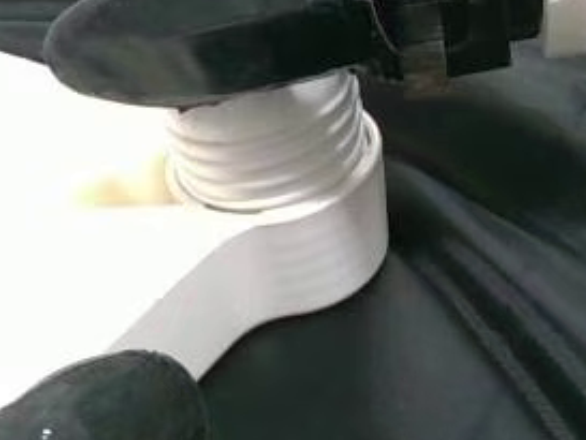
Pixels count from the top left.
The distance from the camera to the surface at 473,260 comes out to 0.215 m.
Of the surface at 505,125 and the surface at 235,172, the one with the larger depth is the surface at 505,125.
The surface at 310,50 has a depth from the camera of 0.156 m.
